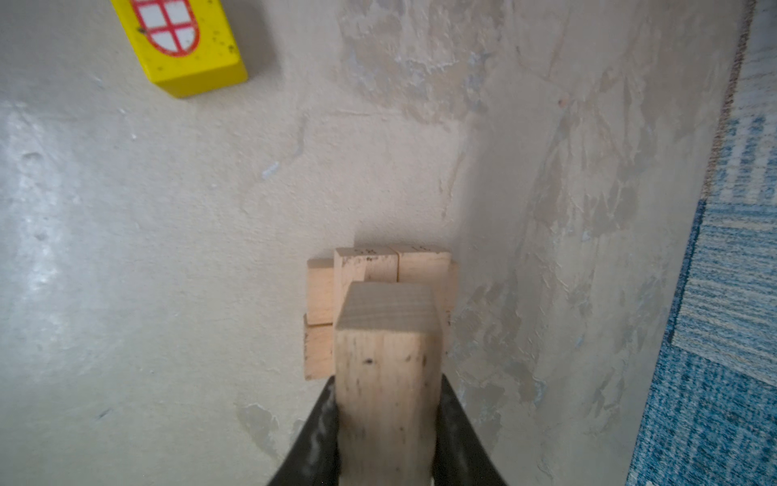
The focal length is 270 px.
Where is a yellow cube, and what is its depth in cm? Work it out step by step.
Pixel: (179, 34)
Edges: (137, 56), (227, 21)
Size in the image = √((227 − 137)² + (56 − 21)²) = 97 px
True size ≈ 2.9 cm
Distance from the camera = focal length × true size / size in the image = 270 × 2.9 / 97 = 8.1 cm
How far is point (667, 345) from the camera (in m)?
0.272
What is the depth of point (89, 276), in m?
0.105
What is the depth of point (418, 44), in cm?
12.9
